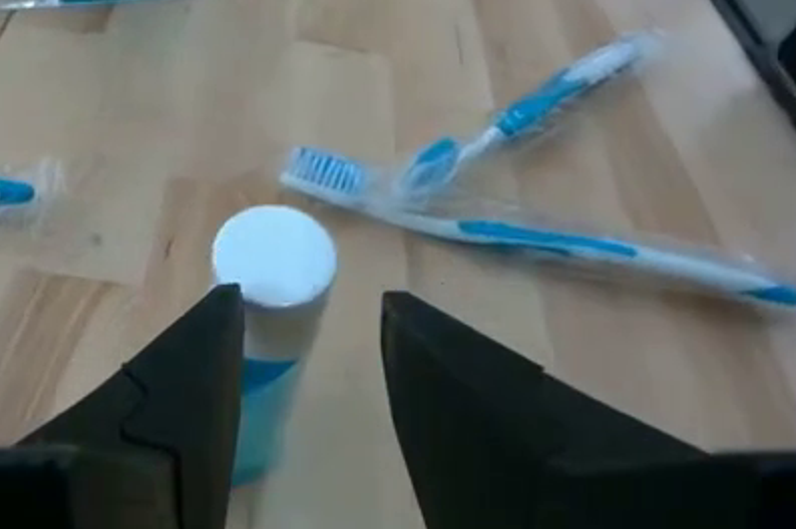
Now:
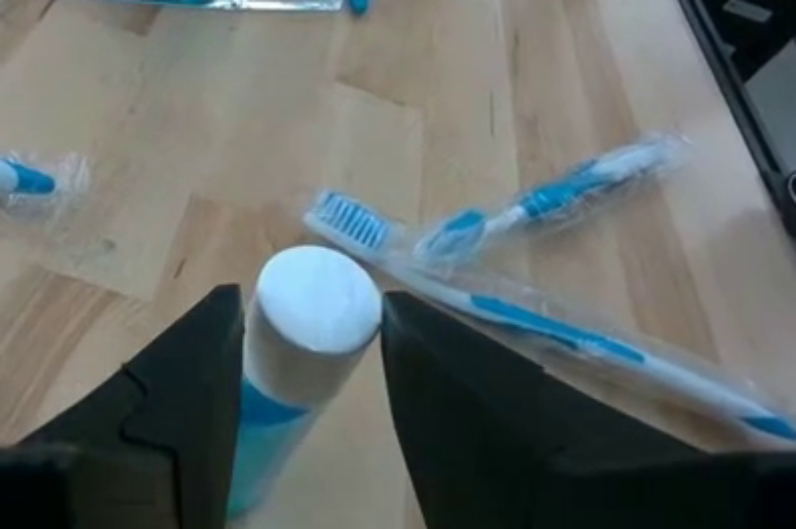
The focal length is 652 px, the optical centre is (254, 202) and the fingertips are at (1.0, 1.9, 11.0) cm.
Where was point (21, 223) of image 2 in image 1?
[7, 233]
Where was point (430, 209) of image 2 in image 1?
[405, 147]
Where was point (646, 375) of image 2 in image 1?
[642, 269]
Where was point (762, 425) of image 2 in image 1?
[766, 295]
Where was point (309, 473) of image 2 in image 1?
[313, 424]
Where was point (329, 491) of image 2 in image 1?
[337, 436]
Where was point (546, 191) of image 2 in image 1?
[520, 107]
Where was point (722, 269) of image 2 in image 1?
[715, 154]
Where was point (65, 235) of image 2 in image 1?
[52, 237]
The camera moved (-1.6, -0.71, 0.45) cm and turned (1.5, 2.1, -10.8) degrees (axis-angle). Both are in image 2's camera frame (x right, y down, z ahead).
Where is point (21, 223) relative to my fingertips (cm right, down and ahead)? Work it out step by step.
In image 1: (7, 233)
Lens distortion: small
With the camera's turn undone = (7, 233) rotated by (-1.5, -2.1, 10.8) degrees = (-24, 201)
Shift in x = -24 − 21 = -45 px
Pixels from centre = -24 − 254 = -278 px
Depth = (focal length × move right − pixels from centre × move ahead) / shift = (652 × (-1.6) − (-278) × 0.45) / (-45) = (-1043.2 − (-125.1)) / (-45) = -918.1 / (-45) = 20.4 cm
Right of the camera = (x − centre x) × depth / focal length = (21 − 254) × 20.4 / 652 = -7.3 cm
Down from the camera = (y − centre y) × depth / focal length = (223 − 202) × 20.4 / 652 = 0.7 cm
From the fingertips = (right, down, depth) − fingertips = (-7.3, 0.7, 20.4) − (1.0, 1.9, 11.0) = (-8.3, -1.2, 9.4) cm
Would the fingertips close on that exact spot? no
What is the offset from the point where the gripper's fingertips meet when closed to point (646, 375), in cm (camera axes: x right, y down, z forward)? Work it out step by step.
In image 1: (642, 269)
Lens distortion: small
With the camera's turn undone = (642, 269) rotated by (-1.5, -2.1, 10.8) degrees = (592, 353)
Shift in x = 592 − 646 = -54 px
Pixels from centre = 592 − 254 = 338 px
Depth = (focal length × move right − pixels from centre × move ahead) / shift = (652 × (-1.6) − 338 × 0.45) / (-54) = (-1043.2 − 152.1) / (-54) = -1195.3 / (-54) = 22.1 cm
Right of the camera ≈ 13.5 cm
Down from the camera ≈ 5.9 cm
From the fingertips = (right, down, depth) − fingertips = (13.5, 5.9, 22.1) − (1.0, 1.9, 11.0) = (12.5, 4.0, 11.1) cm
Would the fingertips close on that exact spot? no
